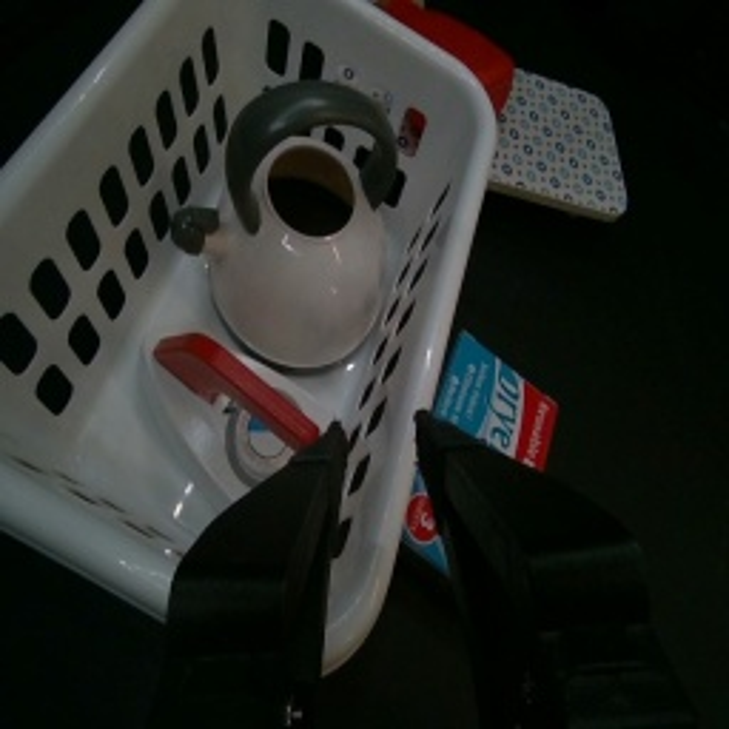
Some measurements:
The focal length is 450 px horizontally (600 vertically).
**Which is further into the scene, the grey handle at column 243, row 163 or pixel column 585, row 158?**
pixel column 585, row 158

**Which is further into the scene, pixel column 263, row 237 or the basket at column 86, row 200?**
pixel column 263, row 237

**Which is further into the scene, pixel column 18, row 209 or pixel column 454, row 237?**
pixel column 454, row 237

